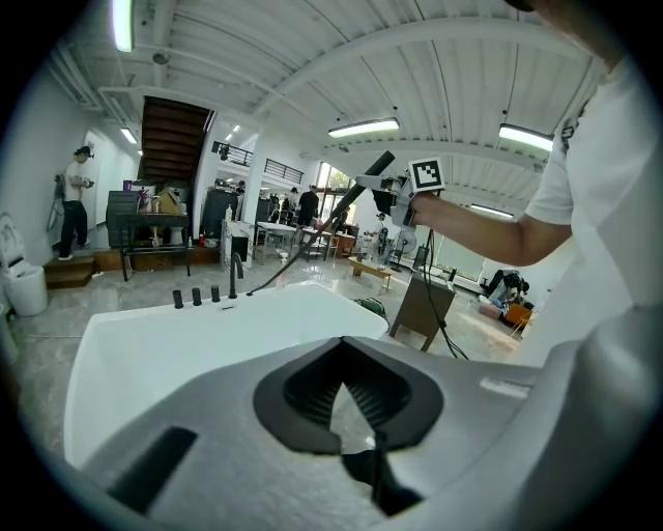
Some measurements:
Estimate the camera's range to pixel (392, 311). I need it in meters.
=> 2.5 m.
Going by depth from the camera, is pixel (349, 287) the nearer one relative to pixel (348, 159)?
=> Yes.
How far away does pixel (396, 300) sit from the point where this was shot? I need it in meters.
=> 2.9 m.
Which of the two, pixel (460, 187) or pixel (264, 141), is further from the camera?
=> Pixel (460, 187).
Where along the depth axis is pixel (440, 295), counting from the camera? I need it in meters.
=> 1.4 m.
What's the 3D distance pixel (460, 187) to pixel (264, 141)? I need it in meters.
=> 4.8 m.
